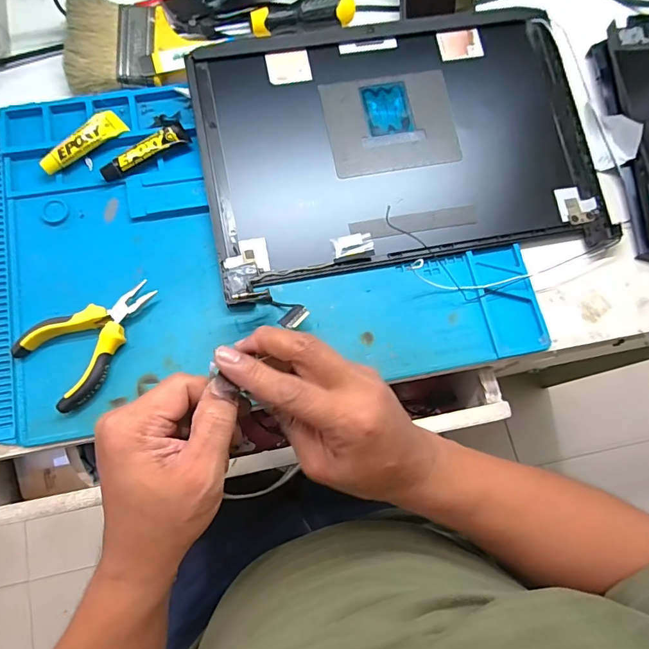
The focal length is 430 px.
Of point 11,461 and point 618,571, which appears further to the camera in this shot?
point 11,461

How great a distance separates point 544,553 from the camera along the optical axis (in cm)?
31.8

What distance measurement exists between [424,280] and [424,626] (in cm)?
26.8

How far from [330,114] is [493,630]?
428 mm

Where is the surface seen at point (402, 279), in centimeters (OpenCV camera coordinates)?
(6.7, -3.8, 39.6)

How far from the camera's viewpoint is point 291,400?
0.248 meters

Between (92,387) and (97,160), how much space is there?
0.712ft

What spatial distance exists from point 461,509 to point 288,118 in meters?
0.371

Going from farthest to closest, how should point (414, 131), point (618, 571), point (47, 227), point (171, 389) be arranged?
point (414, 131) → point (47, 227) → point (618, 571) → point (171, 389)

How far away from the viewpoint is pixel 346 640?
0.250 meters

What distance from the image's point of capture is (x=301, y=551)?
0.329 metres

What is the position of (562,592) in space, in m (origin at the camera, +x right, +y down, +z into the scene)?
(0.147, 0.168, 0.265)

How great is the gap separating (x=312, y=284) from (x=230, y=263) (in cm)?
7.5

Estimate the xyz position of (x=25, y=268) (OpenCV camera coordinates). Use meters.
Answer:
(-0.263, -0.048, 0.361)

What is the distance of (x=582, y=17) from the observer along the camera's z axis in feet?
1.750

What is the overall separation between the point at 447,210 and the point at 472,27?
20.0cm

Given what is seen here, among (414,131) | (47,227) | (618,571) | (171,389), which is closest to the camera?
(171,389)

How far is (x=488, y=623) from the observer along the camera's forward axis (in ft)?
0.799

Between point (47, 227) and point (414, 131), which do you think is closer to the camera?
point (47, 227)

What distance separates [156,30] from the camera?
42.6 centimetres

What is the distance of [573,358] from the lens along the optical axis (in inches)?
18.70

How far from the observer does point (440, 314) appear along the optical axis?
0.392 m

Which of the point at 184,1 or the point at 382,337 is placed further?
the point at 184,1
